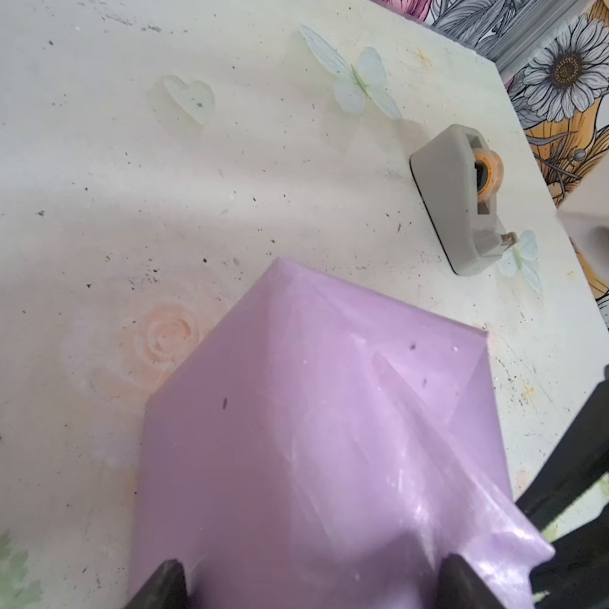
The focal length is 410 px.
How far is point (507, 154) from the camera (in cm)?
53.5
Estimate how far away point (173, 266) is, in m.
0.225
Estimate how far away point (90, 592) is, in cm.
16.3
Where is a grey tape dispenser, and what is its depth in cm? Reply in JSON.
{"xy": [458, 200], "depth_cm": 36.2}
